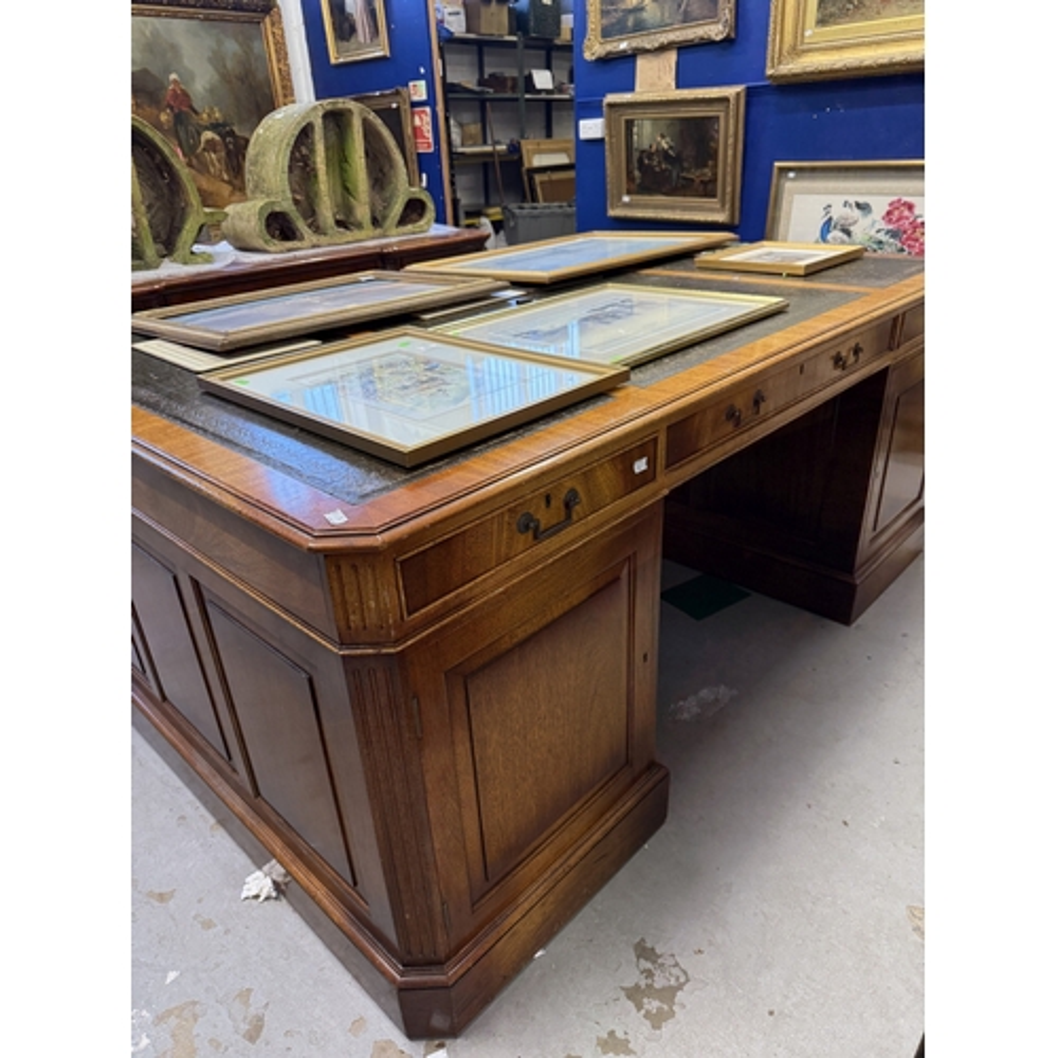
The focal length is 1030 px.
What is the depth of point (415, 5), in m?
4.474
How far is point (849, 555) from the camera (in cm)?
245.3
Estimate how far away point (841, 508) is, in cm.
240.1
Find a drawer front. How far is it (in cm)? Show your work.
Position in the image: (523, 525)
Endpoints: (403, 591), (657, 453)
Span in the image = sqrt((657 - 403)^2 + (591 - 453)^2) = 289 px
True span: about 36.2 cm
Depth = focal length * true span / span in the image = 1030 * 36.2 / 289 = 129.0 cm
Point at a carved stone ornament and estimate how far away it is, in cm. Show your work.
Position in the image: (324, 180)
Endpoints: (229, 206), (407, 174)
Span in the image = sqrt((407 - 229)^2 + (206 - 174)^2) = 181 px
True span: about 55.7 cm
Depth = focal length * true span / span in the image = 1030 * 55.7 / 181 = 317.0 cm
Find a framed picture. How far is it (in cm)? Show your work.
Position in the image: (411, 392)
Endpoints: (204, 388), (627, 375)
Span in the image = sqrt((627 - 204)^2 + (388 - 375)^2) = 423 px
True span: about 60.0 cm
Depth = focal length * true span / span in the image = 1030 * 60.0 / 423 = 146.1 cm
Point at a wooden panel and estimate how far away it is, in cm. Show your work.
Position in the image: (549, 726)
Endpoints: (483, 881), (623, 576)
Span in the image = sqrt((623 - 483)^2 + (881 - 576)^2) = 336 px
True span: about 50.3 cm
Depth = focal length * true span / span in the image = 1030 * 50.3 / 336 = 154.2 cm
